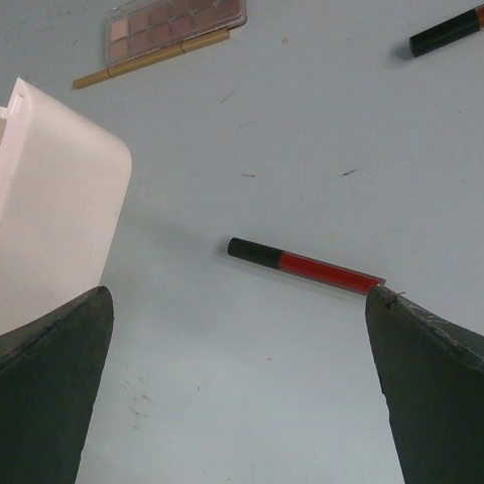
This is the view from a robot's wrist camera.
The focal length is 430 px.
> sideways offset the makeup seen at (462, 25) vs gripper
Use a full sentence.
With respect to the gripper tips, the lateral displacement of the makeup seen at (462, 25) is 13.5 cm right.
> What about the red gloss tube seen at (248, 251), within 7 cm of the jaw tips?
No.
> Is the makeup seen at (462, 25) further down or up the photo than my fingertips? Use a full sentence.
The makeup seen at (462, 25) is further up in the photo.
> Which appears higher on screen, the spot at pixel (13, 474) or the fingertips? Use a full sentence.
In the image, the fingertips appear higher than the spot at pixel (13, 474).
